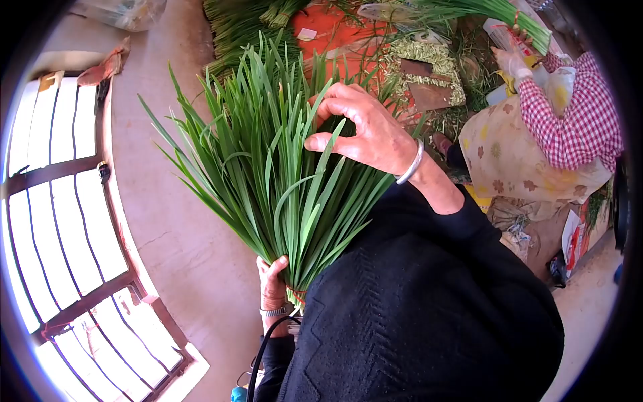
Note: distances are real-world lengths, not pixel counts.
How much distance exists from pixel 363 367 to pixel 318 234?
0.223 m

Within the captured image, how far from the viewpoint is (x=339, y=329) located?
0.603 ft

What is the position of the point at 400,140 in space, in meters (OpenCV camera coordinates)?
(0.085, -0.063, 0.187)

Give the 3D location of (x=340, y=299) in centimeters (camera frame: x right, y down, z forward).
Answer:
(3.1, 11.8, 23.0)

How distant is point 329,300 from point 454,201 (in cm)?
20.6

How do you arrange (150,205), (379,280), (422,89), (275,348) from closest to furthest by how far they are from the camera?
(379,280), (275,348), (150,205), (422,89)

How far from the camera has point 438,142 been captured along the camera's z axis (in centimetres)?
102.0

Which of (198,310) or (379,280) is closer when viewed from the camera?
(379,280)

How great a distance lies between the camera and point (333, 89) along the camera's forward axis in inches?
8.56

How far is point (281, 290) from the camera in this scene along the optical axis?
1.309 ft

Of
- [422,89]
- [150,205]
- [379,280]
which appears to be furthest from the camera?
[422,89]

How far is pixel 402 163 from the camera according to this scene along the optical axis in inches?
7.52

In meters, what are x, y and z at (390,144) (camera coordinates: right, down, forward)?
(0.074, -0.058, 0.188)

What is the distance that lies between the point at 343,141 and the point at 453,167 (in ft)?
3.778

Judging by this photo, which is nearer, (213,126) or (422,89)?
(213,126)

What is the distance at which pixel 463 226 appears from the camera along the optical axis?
0.227 m

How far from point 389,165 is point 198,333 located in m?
0.907

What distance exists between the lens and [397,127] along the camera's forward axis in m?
0.192

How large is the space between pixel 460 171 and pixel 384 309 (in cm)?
111.9

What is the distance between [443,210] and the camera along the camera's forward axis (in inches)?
9.37

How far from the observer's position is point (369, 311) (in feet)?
0.606

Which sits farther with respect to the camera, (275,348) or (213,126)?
(275,348)

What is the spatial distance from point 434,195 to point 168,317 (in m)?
0.866
